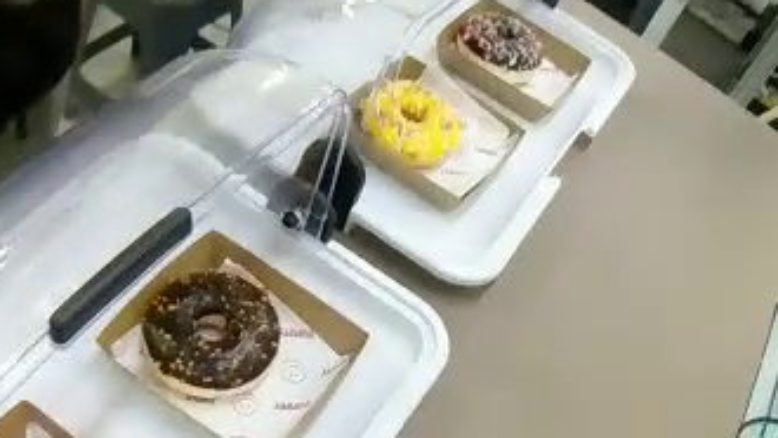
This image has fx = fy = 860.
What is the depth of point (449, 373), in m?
0.65
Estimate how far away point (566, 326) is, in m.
0.72
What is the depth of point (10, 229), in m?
0.38
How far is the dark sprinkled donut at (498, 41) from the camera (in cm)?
90.9
